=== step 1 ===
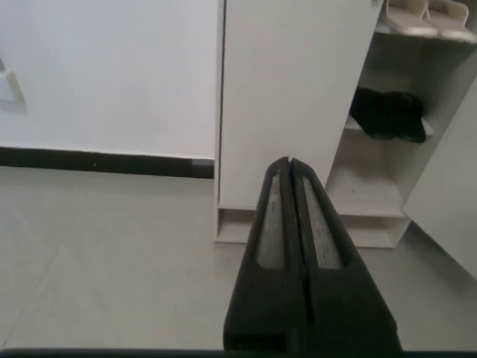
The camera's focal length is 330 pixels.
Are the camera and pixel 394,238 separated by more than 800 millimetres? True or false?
true
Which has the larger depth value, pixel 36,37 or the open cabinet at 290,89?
pixel 36,37
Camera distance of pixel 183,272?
approx. 928 millimetres
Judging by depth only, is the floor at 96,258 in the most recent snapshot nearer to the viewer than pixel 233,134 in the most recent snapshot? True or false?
false
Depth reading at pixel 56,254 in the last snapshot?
approx. 949 millimetres
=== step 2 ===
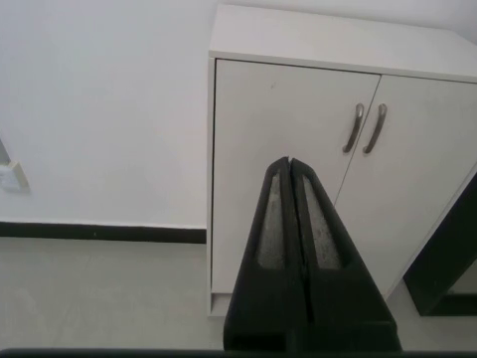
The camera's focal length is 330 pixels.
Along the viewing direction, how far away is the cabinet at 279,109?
approx. 570 millimetres
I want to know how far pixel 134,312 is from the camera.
approx. 1091 millimetres
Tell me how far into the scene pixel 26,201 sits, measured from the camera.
approx. 1156 millimetres
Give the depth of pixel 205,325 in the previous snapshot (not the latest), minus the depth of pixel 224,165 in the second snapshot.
172 millimetres
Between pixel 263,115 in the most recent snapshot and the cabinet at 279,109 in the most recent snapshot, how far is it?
approx. 32 millimetres
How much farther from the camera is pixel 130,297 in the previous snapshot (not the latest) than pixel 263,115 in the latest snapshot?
288 millimetres
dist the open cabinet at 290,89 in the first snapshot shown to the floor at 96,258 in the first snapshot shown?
approx. 712 millimetres
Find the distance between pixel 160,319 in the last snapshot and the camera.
approx. 1076 millimetres
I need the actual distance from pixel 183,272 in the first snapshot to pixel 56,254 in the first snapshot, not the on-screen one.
approx. 360 millimetres
